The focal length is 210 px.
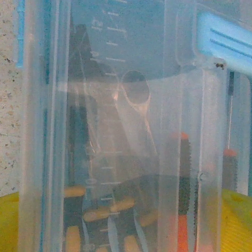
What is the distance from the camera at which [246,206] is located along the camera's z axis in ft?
0.242

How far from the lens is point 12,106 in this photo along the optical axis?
0.163m

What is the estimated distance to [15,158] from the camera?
0.164 metres

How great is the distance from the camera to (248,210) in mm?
71

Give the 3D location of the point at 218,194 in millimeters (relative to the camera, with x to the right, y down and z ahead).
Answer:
(37, 27, 82)

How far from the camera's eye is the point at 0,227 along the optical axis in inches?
2.43

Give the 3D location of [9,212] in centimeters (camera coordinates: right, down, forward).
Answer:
(-3.9, 2.9, 6.7)

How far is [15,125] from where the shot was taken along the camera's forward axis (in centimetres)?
16.4

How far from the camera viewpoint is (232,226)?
7.2 cm

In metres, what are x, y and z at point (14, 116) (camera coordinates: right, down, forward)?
(-0.091, -0.008, 0.164)

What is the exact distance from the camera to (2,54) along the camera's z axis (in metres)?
0.160

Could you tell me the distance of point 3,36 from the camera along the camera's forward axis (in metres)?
0.160
